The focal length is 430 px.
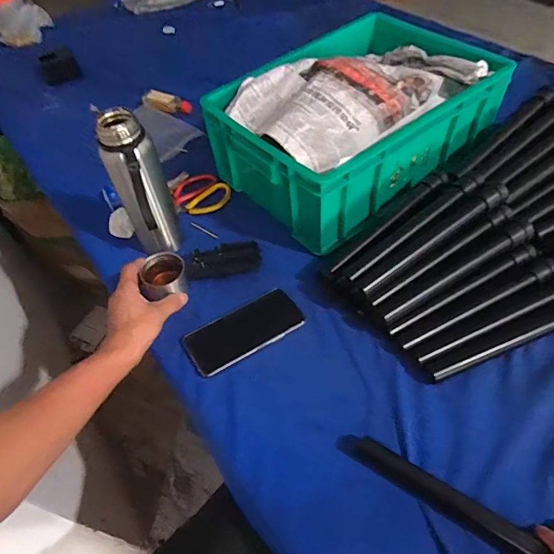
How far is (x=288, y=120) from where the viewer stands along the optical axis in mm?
638

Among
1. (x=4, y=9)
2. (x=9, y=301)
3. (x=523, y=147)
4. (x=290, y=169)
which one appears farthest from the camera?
(x=4, y=9)

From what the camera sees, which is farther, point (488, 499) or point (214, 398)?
point (214, 398)

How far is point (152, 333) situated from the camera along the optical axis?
0.54 meters

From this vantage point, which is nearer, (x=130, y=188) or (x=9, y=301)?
(x=130, y=188)

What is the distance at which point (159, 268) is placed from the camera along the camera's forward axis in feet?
2.06

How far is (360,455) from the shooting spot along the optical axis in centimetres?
47.1

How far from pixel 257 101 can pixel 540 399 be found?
1.924 feet

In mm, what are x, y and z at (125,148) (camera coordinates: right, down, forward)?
(-198, -163, 575)

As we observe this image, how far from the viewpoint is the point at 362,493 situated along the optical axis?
17.76 inches

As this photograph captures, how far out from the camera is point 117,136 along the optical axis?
1.877ft

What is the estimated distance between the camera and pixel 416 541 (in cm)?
41.6

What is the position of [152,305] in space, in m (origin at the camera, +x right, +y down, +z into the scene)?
(-0.165, 0.040, 0.554)

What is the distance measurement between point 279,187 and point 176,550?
0.51 m

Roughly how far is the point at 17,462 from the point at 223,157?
558 mm

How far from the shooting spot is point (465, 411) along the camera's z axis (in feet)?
1.60

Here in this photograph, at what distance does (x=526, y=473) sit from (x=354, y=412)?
0.616 feet

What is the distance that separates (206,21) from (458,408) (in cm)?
117.4

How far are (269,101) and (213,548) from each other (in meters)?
0.66

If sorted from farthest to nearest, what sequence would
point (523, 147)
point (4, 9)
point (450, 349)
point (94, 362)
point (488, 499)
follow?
point (4, 9)
point (523, 147)
point (450, 349)
point (94, 362)
point (488, 499)

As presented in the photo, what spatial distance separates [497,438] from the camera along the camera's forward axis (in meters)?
0.46

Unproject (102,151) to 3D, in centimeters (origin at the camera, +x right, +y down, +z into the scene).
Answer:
(-23.3, -16.3, 58.3)

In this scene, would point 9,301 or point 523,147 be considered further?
point 9,301
